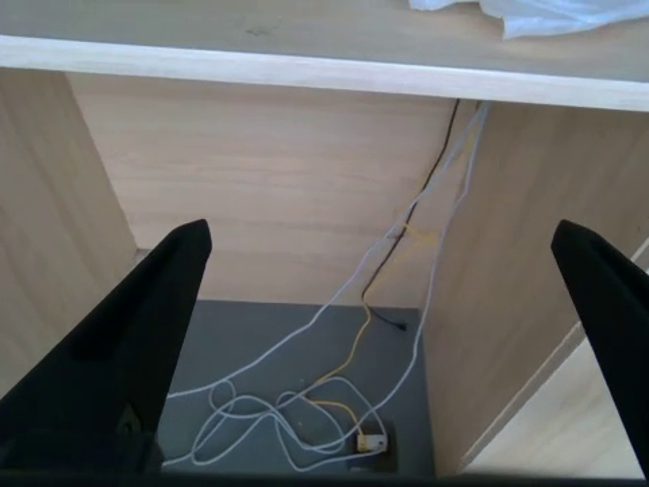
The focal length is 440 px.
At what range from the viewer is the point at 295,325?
4.060 feet

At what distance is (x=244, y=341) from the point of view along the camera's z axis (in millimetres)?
1211

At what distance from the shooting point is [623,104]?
249mm

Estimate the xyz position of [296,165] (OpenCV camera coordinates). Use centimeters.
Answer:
(-5.2, -15.4, 93.7)

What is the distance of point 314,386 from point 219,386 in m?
0.231

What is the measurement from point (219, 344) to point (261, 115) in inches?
24.58

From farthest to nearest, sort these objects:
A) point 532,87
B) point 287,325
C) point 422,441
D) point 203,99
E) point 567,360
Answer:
point 287,325, point 422,441, point 203,99, point 567,360, point 532,87

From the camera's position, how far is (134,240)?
1.110 meters

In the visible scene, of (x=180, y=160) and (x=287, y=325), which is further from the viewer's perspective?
(x=287, y=325)

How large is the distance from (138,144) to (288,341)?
1.957ft

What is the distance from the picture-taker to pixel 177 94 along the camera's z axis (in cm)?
84.1

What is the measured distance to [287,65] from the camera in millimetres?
250

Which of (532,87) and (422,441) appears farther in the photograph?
(422,441)

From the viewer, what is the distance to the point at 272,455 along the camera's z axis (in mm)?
1036

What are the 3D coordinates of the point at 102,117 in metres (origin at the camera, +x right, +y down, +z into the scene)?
(-0.407, -0.232, 0.885)

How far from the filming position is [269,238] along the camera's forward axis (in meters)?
1.096

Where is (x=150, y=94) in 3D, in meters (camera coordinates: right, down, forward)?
(-0.305, -0.264, 0.845)

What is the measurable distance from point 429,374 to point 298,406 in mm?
328

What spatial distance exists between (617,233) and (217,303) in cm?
104.6

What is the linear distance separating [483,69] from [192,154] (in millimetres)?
775

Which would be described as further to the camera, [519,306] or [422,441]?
[422,441]

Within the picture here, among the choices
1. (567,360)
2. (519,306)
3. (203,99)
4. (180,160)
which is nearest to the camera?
(567,360)

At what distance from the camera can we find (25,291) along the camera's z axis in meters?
0.747
